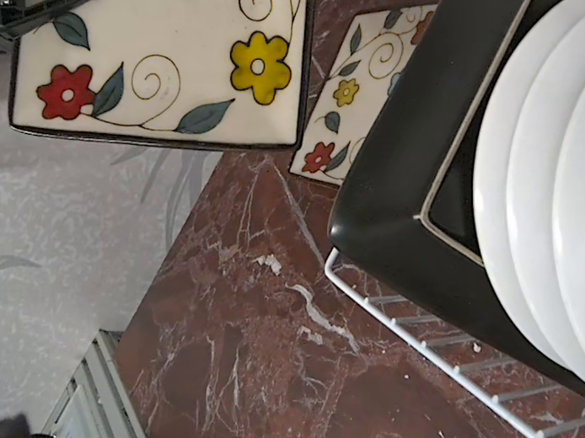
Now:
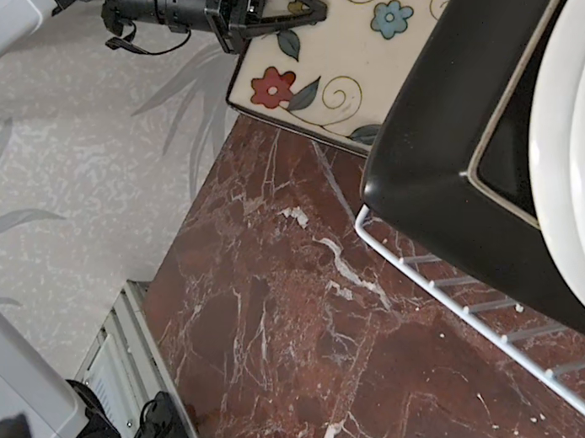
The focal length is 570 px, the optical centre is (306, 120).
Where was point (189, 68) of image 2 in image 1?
hidden
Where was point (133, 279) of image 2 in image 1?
[106, 328]
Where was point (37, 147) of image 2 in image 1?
[16, 195]
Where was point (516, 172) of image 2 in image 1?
[463, 216]
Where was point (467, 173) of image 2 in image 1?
[420, 216]
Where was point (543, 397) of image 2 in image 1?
[498, 432]
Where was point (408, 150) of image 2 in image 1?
[369, 195]
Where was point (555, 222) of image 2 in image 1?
[496, 259]
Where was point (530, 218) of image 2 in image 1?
[476, 257]
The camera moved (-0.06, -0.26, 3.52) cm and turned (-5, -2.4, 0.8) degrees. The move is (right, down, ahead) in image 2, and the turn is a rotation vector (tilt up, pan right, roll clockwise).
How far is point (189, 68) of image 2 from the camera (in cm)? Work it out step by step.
Match in image 1: hidden, so can't triangulate
Depth ≈ 81.2 cm
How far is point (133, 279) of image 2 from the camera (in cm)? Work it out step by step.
Match in image 1: (106, 328)
Lens distortion: small, but non-square pixels can throw off triangulation
Depth ≈ 85.6 cm
